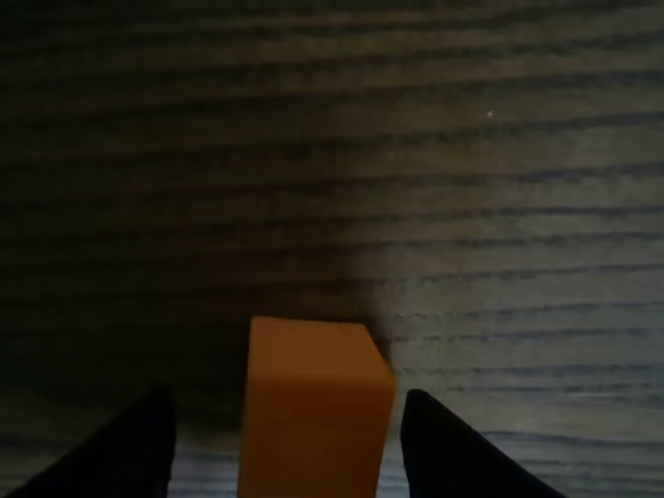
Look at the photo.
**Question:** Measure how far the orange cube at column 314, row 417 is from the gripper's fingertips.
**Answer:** 0.021 meters

